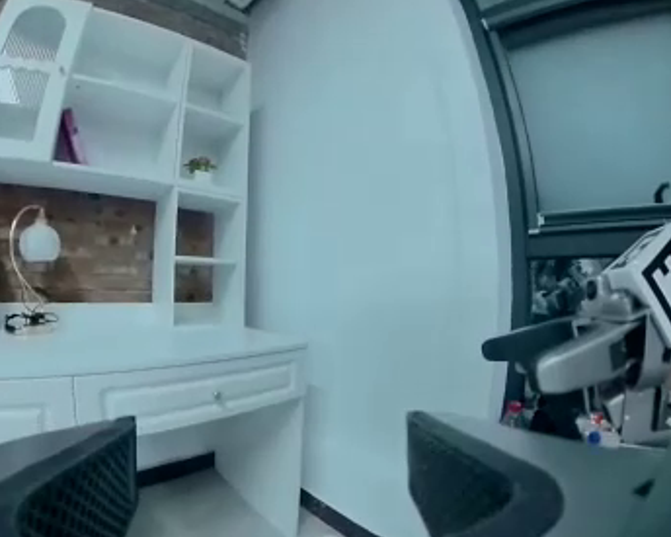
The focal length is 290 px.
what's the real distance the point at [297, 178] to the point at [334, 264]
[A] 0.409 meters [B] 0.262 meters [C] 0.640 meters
A
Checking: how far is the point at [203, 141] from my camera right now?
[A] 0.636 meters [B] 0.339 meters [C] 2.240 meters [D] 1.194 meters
D
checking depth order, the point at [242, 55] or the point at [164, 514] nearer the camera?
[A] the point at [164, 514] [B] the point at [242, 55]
A
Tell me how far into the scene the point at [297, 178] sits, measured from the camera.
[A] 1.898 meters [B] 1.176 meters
B
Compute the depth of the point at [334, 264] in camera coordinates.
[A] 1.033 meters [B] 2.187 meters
A
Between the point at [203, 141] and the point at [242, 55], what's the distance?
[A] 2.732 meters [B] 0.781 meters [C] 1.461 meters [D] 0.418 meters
B
